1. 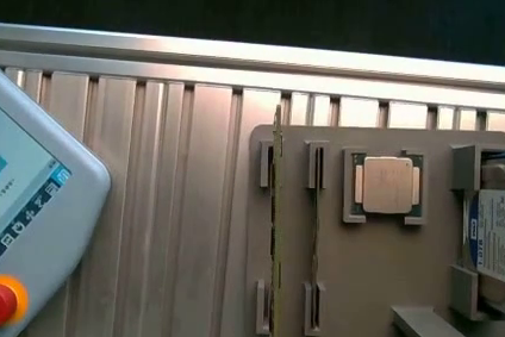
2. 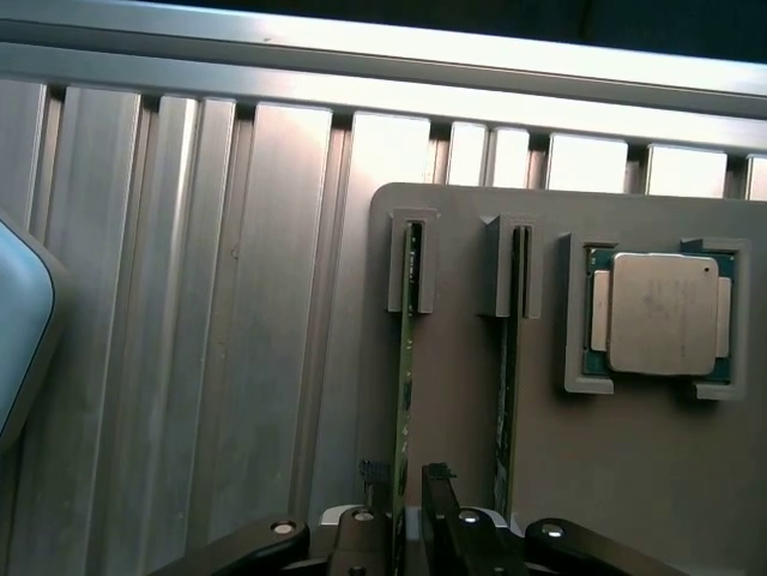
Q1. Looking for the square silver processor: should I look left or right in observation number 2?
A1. right

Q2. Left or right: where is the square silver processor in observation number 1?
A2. right

